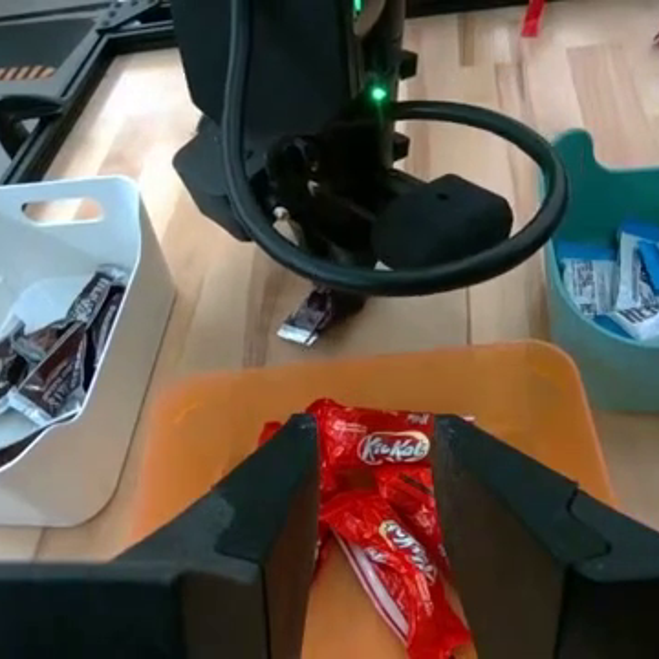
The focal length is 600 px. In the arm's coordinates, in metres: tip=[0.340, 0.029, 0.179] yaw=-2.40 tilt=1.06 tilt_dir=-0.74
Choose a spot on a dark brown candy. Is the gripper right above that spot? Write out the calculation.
Dark brown candy: pixel (308, 319)
Going straight down, the gripper lands at: (419, 645)
Error right in the picture ~ -0.046 m
Error up in the picture ~ 0.181 m
Picture right, in the arm's axes = (cos(yaw), sin(yaw)) = (cos(-2.40), sin(-2.40)) = (-0.737, -0.675)
Picture up, in the arm's axes = (-sin(yaw), cos(yaw)) = (0.675, -0.737)
Move = error right * picture right + error up * picture up = -0.046 * (-0.737, -0.675) + 0.181 * (0.675, -0.737) = (0.156, -0.102) m
Target = tip + move = (0.340, 0.029) + (0.156, -0.102) = (0.496, -0.073) m
Length of the move = sqrt(0.156**2 + (-0.102)**2) = 0.186 m
Lined up (within 0.02 m)? 0.186 >= 0.02, so no
